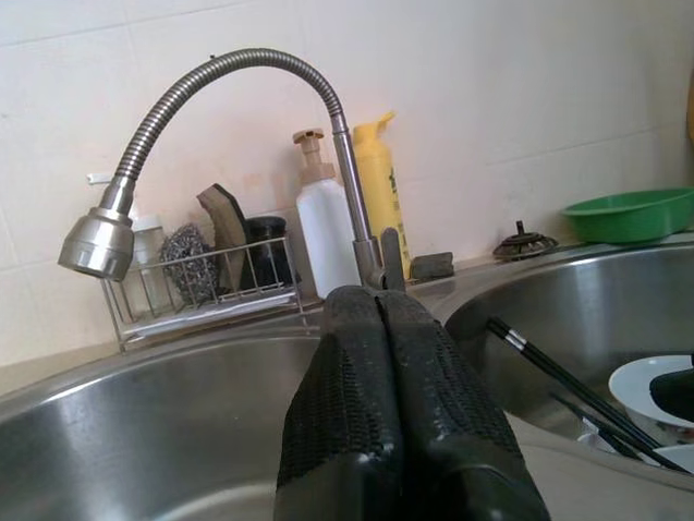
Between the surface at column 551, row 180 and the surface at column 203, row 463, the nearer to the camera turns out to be the surface at column 203, row 463.
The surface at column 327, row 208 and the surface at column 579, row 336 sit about 0.299 m from each other.
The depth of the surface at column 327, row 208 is 0.466 m.
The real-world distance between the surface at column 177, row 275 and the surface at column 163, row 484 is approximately 0.198 m.
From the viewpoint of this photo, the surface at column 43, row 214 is 0.495 m away.
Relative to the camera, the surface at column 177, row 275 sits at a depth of 0.459 m.
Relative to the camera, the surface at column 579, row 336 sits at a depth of 0.467 m.
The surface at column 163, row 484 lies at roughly 0.408 m from the camera.
